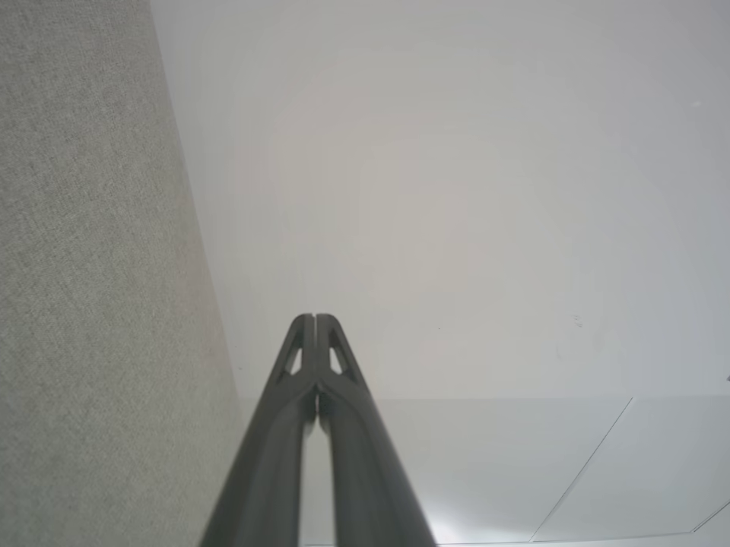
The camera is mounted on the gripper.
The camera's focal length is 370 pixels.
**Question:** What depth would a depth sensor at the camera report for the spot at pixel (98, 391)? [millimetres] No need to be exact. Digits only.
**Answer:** 191

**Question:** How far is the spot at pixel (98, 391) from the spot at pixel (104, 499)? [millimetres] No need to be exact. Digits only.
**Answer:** 65

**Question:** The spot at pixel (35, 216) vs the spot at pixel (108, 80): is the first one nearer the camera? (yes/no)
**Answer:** Yes.

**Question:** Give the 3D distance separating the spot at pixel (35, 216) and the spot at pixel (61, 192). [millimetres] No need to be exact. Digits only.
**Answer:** 21

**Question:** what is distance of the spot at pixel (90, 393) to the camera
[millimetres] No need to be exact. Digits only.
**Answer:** 185

